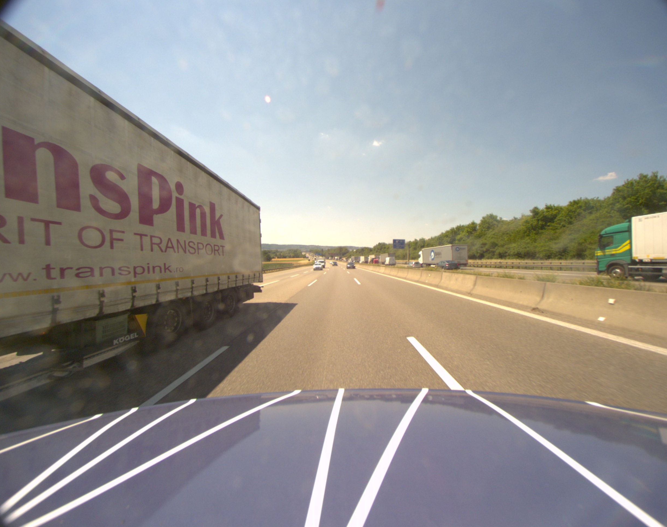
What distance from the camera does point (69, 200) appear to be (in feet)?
10.4

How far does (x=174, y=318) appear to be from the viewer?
5.11 metres

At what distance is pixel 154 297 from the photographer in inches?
176

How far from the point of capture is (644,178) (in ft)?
113

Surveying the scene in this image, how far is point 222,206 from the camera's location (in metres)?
7.15

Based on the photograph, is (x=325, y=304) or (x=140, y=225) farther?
(x=325, y=304)

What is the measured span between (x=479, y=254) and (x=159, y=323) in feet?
224

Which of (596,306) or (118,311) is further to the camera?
(596,306)

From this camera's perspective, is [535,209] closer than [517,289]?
No

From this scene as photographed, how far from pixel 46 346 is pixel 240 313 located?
565 cm

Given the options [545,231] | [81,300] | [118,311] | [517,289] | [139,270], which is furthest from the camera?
[545,231]

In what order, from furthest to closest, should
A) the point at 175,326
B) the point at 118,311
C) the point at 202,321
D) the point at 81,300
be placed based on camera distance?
the point at 202,321
the point at 175,326
the point at 118,311
the point at 81,300

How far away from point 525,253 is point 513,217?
42411mm

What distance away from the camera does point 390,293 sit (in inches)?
493

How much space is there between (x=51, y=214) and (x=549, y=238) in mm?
57360

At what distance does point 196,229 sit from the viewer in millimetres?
5864

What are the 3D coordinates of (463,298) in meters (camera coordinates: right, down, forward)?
(5.35, 1.45, 9.95)

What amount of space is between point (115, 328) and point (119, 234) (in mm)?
1405

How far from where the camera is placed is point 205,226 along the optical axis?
6235mm

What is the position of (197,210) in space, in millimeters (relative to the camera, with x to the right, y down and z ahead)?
(-3175, -1242, 5953)

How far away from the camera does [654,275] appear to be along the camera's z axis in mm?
13608

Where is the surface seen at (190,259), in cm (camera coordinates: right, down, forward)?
(-315, -8, 557)

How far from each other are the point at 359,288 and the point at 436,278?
4600 millimetres
